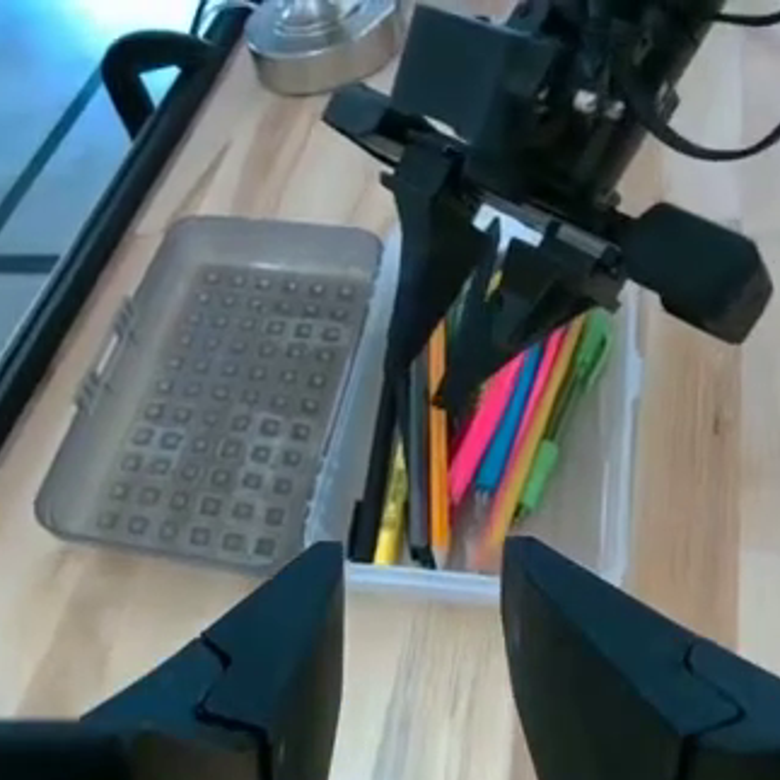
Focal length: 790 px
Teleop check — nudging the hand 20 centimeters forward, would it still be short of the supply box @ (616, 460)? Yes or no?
yes
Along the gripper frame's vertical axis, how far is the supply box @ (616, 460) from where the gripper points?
down: 7.5 centimeters
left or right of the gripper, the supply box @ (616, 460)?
right
